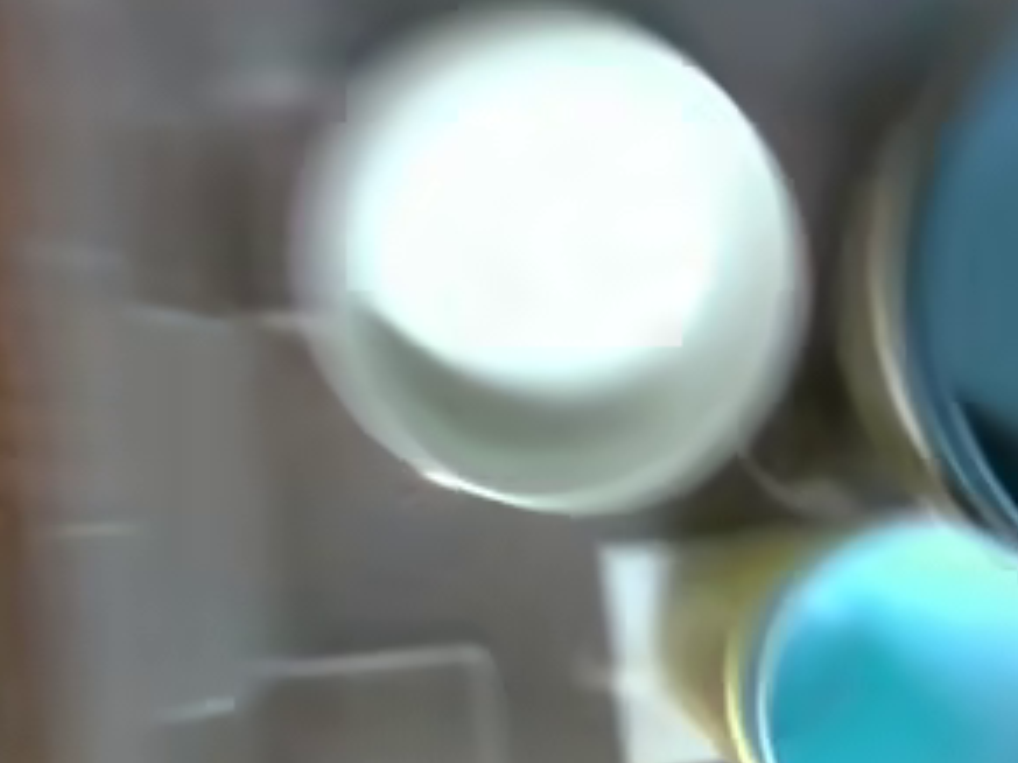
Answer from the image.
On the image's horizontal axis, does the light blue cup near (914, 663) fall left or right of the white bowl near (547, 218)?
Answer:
Right
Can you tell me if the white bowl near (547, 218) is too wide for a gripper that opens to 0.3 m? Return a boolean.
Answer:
False
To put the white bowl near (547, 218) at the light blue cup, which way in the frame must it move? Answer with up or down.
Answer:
Down
